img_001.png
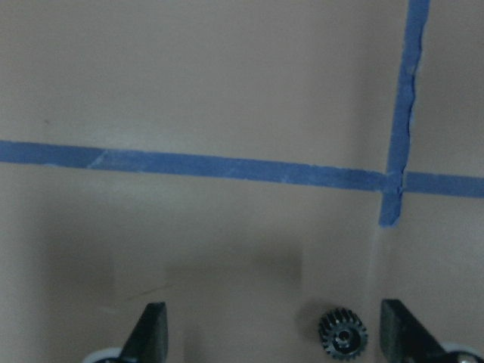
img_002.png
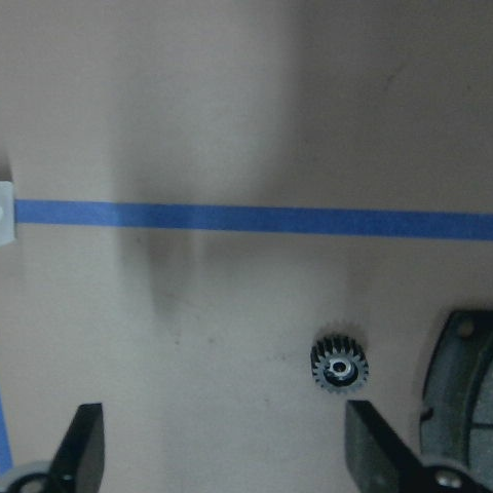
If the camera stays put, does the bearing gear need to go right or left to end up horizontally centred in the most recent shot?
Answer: left
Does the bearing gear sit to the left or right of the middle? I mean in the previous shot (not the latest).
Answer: right
